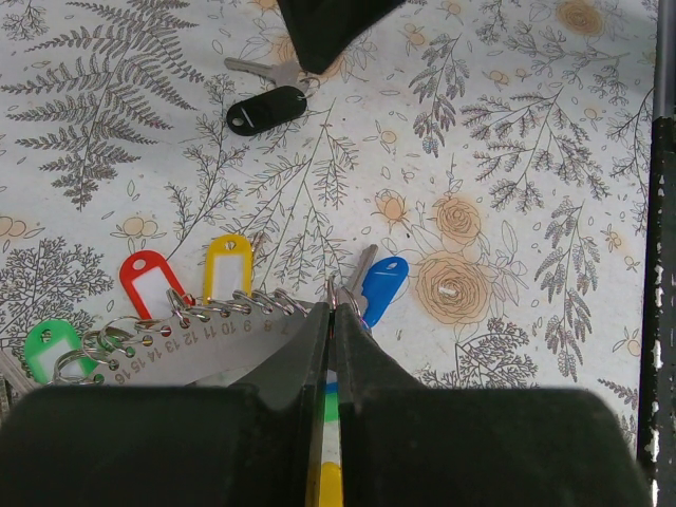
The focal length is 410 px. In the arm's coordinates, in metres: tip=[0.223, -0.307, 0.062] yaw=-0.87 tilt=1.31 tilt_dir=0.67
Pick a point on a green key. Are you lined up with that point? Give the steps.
Green key: at (48, 349)
Going straight down, the gripper lands at: (316, 342)
Error right in the image: about -0.116 m
Error up in the image: about -0.008 m
Image right, in the arm's axes = (cos(yaw), sin(yaw)) = (cos(-0.87), sin(-0.87)) = (0.645, -0.764)
Image up, in the arm's axes = (-sin(yaw), cos(yaw)) = (0.764, 0.645)
Move = error right * image right + error up * image up = -0.116 * (0.645, -0.764) + (-0.008) * (0.764, 0.645) = (-0.081, 0.083) m
Goal = tip + move = (0.223, -0.307) + (-0.081, 0.083) = (0.142, -0.224) m
Length of the move = sqrt((-0.081)^2 + 0.083^2) = 0.116 m
Lined up (within 0.02 m)? 0.116 >= 0.02, so no
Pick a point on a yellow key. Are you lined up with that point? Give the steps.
Yellow key: at (228, 264)
Going straight down, the gripper lands at: (316, 342)
Error right in the image: about -0.043 m
Error up in the image: about 0.035 m
Image right, in the arm's axes = (cos(yaw), sin(yaw)) = (cos(-0.87), sin(-0.87)) = (0.645, -0.764)
Image up, in the arm's axes = (-sin(yaw), cos(yaw)) = (0.764, 0.645)
Move = error right * image right + error up * image up = -0.043 * (0.645, -0.764) + 0.035 * (0.764, 0.645) = (-0.001, 0.055) m
Goal = tip + move = (0.223, -0.307) + (-0.001, 0.055) = (0.222, -0.252) m
Length of the move = sqrt((-0.001)^2 + 0.055^2) = 0.055 m
Lined up (within 0.02 m)? 0.055 >= 0.02, so no
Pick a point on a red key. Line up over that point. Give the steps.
Red key: at (148, 283)
Going straight down, the gripper lands at: (316, 342)
Error right in the image: about -0.079 m
Error up in the image: about 0.024 m
Image right, in the arm's axes = (cos(yaw), sin(yaw)) = (cos(-0.87), sin(-0.87)) = (0.645, -0.764)
Image up, in the arm's axes = (-sin(yaw), cos(yaw)) = (0.764, 0.645)
Move = error right * image right + error up * image up = -0.079 * (0.645, -0.764) + 0.024 * (0.764, 0.645) = (-0.033, 0.076) m
Goal = tip + move = (0.223, -0.307) + (-0.033, 0.076) = (0.190, -0.231) m
Length of the move = sqrt((-0.033)^2 + 0.076^2) = 0.083 m
Lined up to begin with (within 0.02 m)? 0.083 >= 0.02, so no
